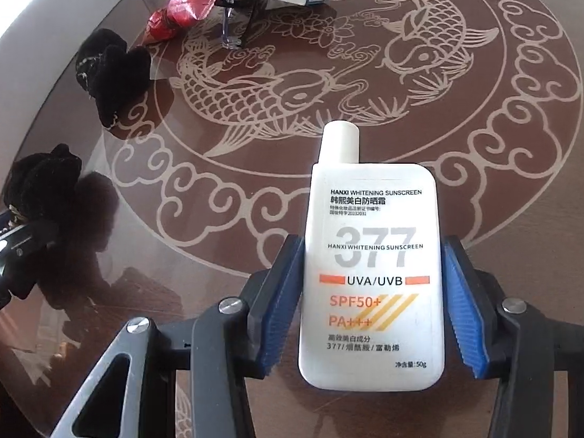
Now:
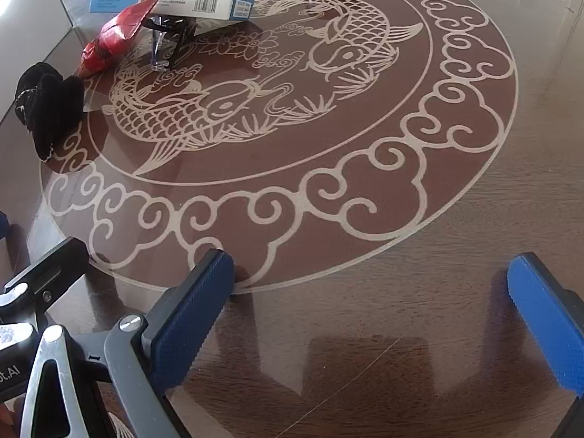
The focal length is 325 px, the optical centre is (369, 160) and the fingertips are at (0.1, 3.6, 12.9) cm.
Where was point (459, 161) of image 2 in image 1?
[516, 185]
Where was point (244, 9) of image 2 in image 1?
out of view
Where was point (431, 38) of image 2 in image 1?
[505, 47]
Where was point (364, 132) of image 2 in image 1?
[433, 144]
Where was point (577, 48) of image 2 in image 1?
out of view
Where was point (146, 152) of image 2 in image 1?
[217, 135]
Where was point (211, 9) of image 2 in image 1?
out of view
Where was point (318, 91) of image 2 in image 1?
[393, 93]
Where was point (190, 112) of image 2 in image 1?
[264, 98]
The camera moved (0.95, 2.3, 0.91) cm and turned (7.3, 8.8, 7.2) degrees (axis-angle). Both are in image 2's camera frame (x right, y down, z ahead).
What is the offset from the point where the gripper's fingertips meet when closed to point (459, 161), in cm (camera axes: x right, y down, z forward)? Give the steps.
Match in image 1: (516, 185)
Lens distortion: small
Corrected for the turn = (516, 185) rotated by (-7.3, -8.8, -7.2) degrees = (465, 210)
Disparity in y = 210 − 161 = 49 px
Pixels from centre = 210 − 160 = 50 px
Depth = (focal length × move down − pixels from centre × move ahead) ÷ disparity = (325 × 2.3 − 50 × 0.91) ÷ 49 = (747.5 − 45.5) ÷ 49 = 702 ÷ 49 = 14.3 cm
Right of the camera ≈ 4.1 cm
Down from the camera ≈ 0.1 cm
Offset = (right, down, depth) − fingertips = (4.1, 0.1, 14.3) − (0.1, 3.6, 12.9) = (4.0, -3.5, 1.4) cm
Between the fingers? no
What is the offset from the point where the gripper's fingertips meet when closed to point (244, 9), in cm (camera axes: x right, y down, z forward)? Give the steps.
Match in image 1: out of view, so can't triangulate
Estimated depth ≈ 19.8 cm
Right of the camera ≈ -8.8 cm
Down from the camera ≈ -10.6 cm
Offset = (right, down, depth) − fingertips = (-8.8, -10.6, 19.8) − (0.1, 3.6, 12.9) = (-8.9, -14.2, 6.9) cm
Between the fingers? no
